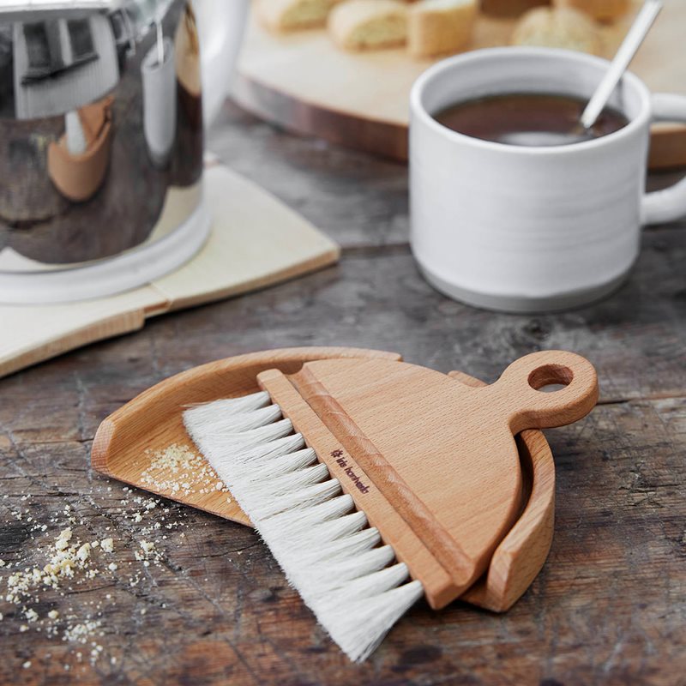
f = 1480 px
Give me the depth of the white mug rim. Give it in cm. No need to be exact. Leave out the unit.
52
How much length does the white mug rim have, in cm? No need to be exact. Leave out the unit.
9
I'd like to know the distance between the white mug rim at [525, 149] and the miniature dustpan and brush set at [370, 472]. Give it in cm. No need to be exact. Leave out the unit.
14
